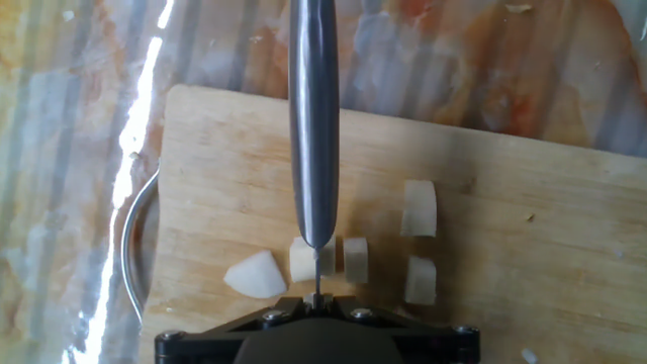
Operator: Horizontal direction for moving the small slice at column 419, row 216 to the white radish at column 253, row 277? (left/right)
1. right
2. left
Robot: 2
Operator: To bring the small slice over to the white radish, does the robot need to move it down or up in the image?
1. up
2. down
Robot: 2
Operator: Considering the location of the wooden cutting board at column 538, row 249, what displacement along the camera's left/right, up/down and forward/back would the white radish at column 253, row 277 need to reach it?
1. left: 18 cm, up: 2 cm, back: 3 cm
2. left: 18 cm, down: 2 cm, back: 3 cm
3. right: 18 cm, up: 2 cm, back: 3 cm
4. right: 18 cm, down: 2 cm, back: 3 cm
Robot: 3
